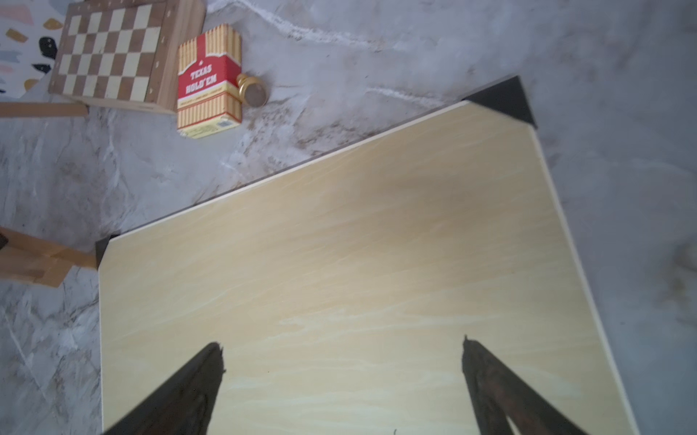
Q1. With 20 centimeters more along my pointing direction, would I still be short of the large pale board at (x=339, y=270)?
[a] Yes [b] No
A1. [b] No

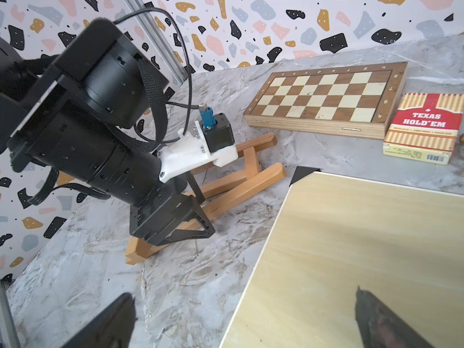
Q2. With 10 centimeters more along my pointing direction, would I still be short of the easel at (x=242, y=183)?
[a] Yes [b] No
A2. [a] Yes

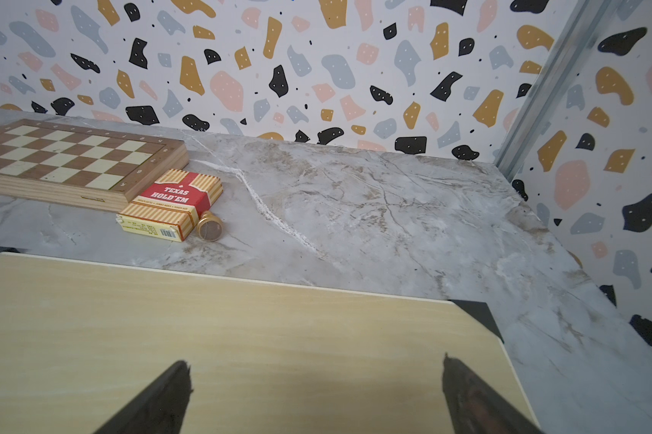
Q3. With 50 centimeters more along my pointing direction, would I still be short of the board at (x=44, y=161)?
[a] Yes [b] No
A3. [b] No

